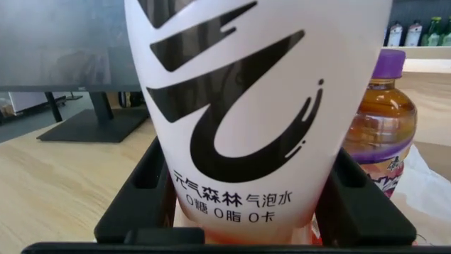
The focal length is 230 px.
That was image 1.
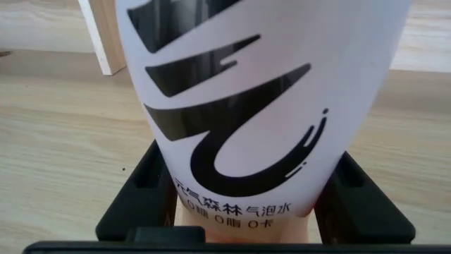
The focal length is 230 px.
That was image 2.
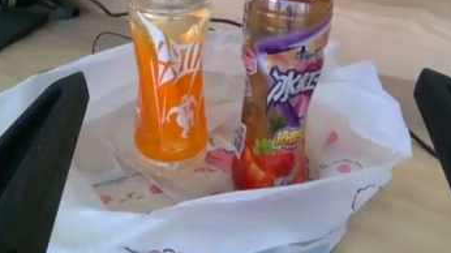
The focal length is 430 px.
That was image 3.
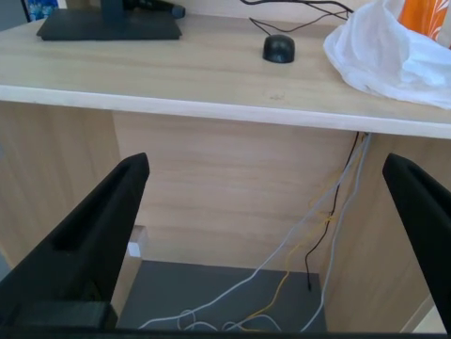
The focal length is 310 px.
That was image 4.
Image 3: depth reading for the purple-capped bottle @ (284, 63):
29.5 cm
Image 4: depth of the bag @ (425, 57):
30.0 cm
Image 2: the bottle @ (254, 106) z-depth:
5.2 cm
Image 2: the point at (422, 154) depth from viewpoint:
22.5 cm
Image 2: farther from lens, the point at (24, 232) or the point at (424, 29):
the point at (424, 29)
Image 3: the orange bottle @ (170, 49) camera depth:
33.2 cm
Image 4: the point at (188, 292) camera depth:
117.0 cm
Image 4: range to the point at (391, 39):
33.4 cm
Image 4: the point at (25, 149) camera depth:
58.7 cm
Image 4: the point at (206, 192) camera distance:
104.2 cm
